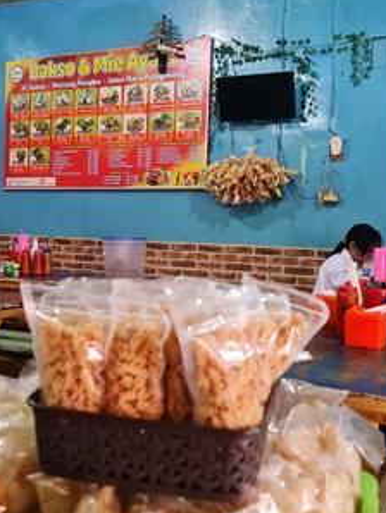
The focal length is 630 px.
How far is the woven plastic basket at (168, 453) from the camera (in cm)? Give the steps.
Opposite edges: (36, 445), (264, 445)
Real size ≈ 24.0 cm
Size in pixels = 264 − 36 = 228 px
Distance from the camera = focal length × real size ÷ size in pixels = 630 × 24.0 ÷ 228 = 66.3 cm
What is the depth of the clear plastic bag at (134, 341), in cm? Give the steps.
Opposite edges: (142, 280), (133, 419)
Real size ≈ 15.4 cm
Size in pixels = √((142 − 133)² + (419 − 280)²) = 139 px
Distance from the camera = focal length × real size ÷ size in pixels = 630 × 15.4 ÷ 139 = 69.8 cm
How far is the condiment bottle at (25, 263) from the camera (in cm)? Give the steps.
Opposite edges: (25, 248), (25, 277)
Real size ≈ 21.6 cm
Size in pixels = 277 − 248 = 29 px
Distance from the camera = focal length × real size ÷ size in pixels = 630 × 21.6 ÷ 29 = 469.2 cm
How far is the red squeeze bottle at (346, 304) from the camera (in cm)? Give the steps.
Opposite edges: (342, 285), (343, 337)
Real size ≈ 19.8 cm
Size in pixels = √((343 − 342)² + (337 − 285)²) = 52 px
Distance from the camera = focal length × real size ÷ size in pixels = 630 × 19.8 ÷ 52 = 239.9 cm
